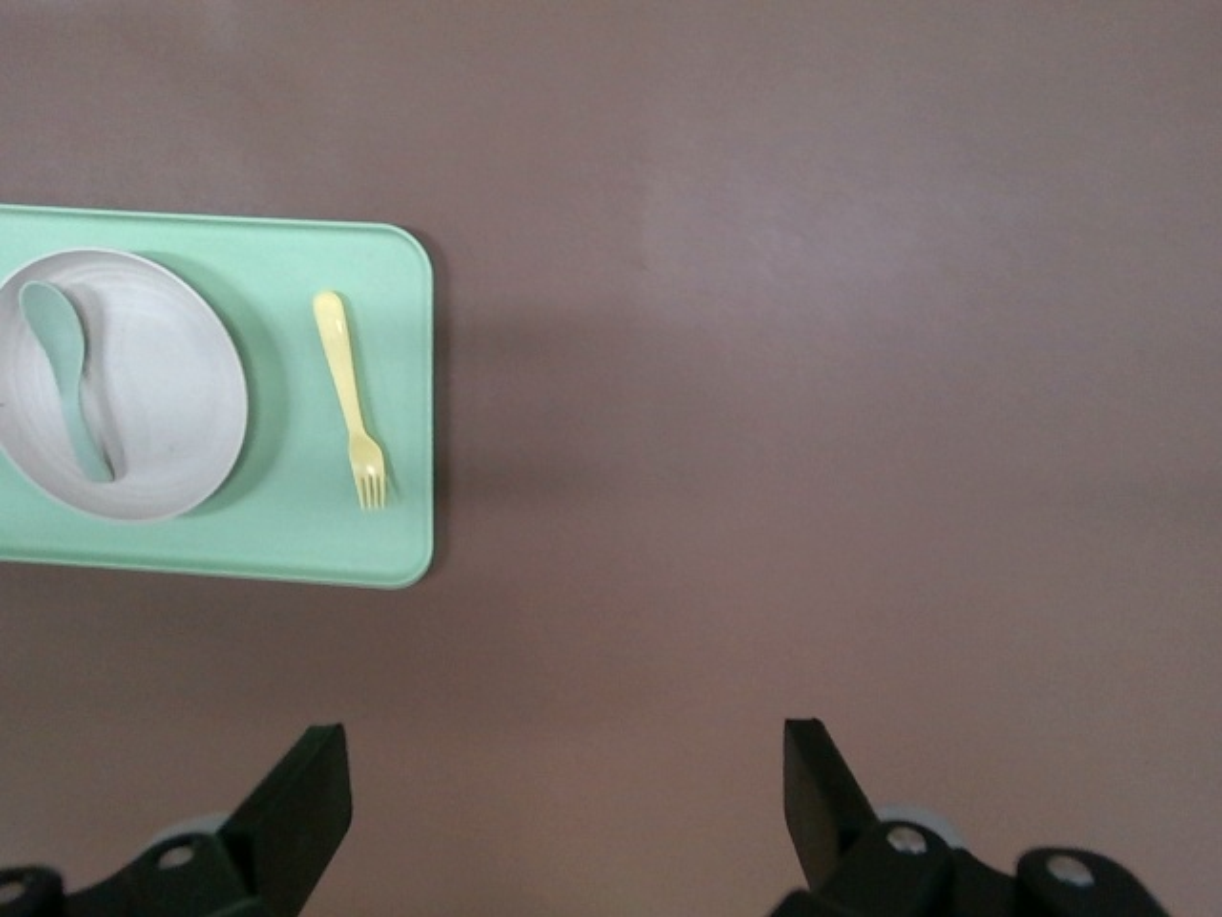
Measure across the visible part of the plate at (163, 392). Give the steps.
Real size ≈ 20.0 cm
Opposite edges: (124, 253), (124, 520)
Apparent size = 520 − 253 = 267 px
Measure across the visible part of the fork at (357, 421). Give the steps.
Real size ≈ 16.1 cm
Opposite edges: (326, 290), (378, 508)
Apparent size = √((378 − 326)² + (508 − 290)²) = 224 px
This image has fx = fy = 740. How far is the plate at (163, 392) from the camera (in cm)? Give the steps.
Distance from the camera = focal length × real size ÷ apparent size = 740 × 20.0 ÷ 267 = 55.4 cm
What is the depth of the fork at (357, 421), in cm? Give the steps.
Distance from the camera = focal length × real size ÷ apparent size = 740 × 16.1 ÷ 224 = 53.2 cm
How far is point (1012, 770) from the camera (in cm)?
58.3
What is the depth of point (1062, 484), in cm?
52.9
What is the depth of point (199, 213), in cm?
51.6
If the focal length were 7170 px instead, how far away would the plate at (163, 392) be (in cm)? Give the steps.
Distance from the camera = focal length × real size ÷ apparent size = 7170 × 20.0 ÷ 267 = 537.1 cm
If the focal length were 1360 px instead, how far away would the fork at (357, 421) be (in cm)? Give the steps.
Distance from the camera = focal length × real size ÷ apparent size = 1360 × 16.1 ÷ 224 = 97.8 cm
